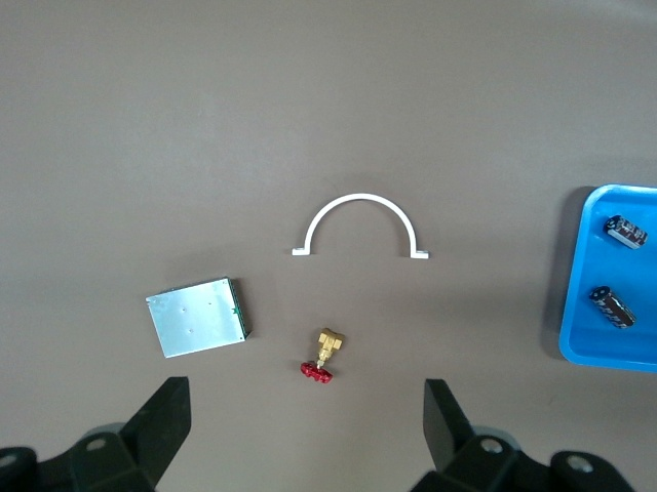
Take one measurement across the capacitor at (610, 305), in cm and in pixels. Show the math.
Real size ≈ 6.9 cm
Edges: (595, 289), (630, 326)
Size in pixels = √((630 - 595)² + (326 - 289)²) = 51 px
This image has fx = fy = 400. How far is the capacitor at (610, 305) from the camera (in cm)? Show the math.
Distance = focal length × real size / size in pixels = 400 × 6.9 / 51 = 54.1 cm
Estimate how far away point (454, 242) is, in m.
0.595
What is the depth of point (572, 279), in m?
0.560
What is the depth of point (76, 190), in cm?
61.2
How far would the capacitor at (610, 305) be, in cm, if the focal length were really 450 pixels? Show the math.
Distance = focal length × real size / size in pixels = 450 × 6.9 / 51 = 60.9 cm
